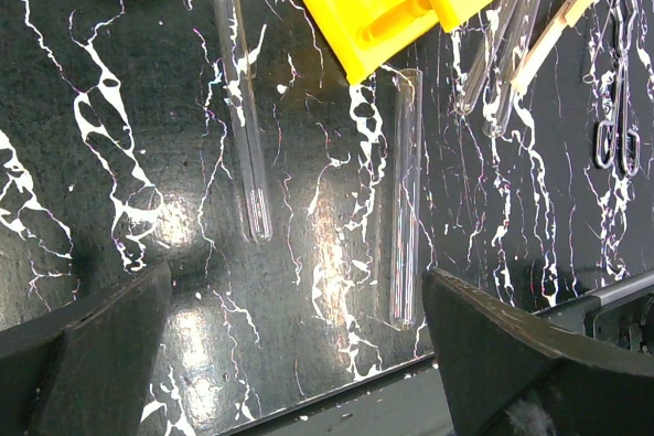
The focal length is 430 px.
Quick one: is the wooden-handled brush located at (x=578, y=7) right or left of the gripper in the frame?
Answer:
right
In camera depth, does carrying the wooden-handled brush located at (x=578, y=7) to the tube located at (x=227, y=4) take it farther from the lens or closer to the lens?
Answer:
closer
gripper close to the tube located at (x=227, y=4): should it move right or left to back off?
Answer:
right
